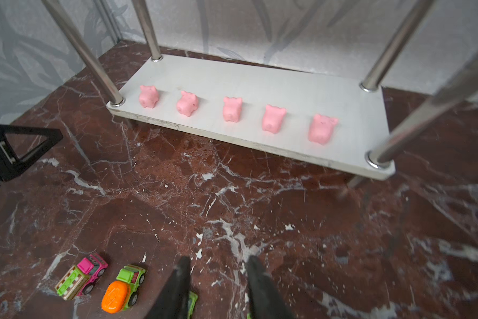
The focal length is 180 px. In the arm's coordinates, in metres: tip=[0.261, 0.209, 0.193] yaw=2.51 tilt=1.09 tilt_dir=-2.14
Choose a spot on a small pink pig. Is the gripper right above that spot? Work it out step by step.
Small pink pig: at (323, 123)
Going straight down, the gripper lands at: (229, 285)
Error right in the picture ≈ 0.150 m
Error up in the picture ≈ 0.181 m
Picture right, in the arm's axes = (cos(yaw), sin(yaw)) = (cos(2.51), sin(2.51)) = (-0.807, 0.590)
Picture up, in the arm's axes = (-sin(yaw), cos(yaw)) = (-0.590, -0.807)
Move = error right × picture right + error up × picture up = 0.150 × (-0.807, 0.590) + 0.181 × (-0.590, -0.807) = (-0.228, -0.058) m
Target = tip + move = (0.261, 0.209) + (-0.228, -0.058) = (0.033, 0.151) m
Length of the move = √((-0.228)² + (-0.058)²) = 0.235 m
Lined up (within 0.02 m)? 0.235 ≥ 0.02, so no
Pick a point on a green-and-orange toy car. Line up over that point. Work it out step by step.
Green-and-orange toy car: at (121, 295)
Going straight down, the gripper lands at: (229, 285)
Error right in the picture ≈ -0.130 m
Error up in the picture ≈ -0.010 m
Picture right, in the arm's axes = (cos(yaw), sin(yaw)) = (cos(2.51), sin(2.51)) = (-0.807, 0.590)
Picture up, in the arm's axes = (-sin(yaw), cos(yaw)) = (-0.590, -0.807)
Move = error right × picture right + error up × picture up = -0.130 × (-0.807, 0.590) + (-0.010) × (-0.590, -0.807) = (0.111, -0.069) m
Target = tip + move = (0.261, 0.209) + (0.111, -0.069) = (0.372, 0.140) m
Length of the move = √(0.111² + (-0.069)²) = 0.131 m
Lined up before the move (within 0.02 m)? 0.131 ≥ 0.02, so no
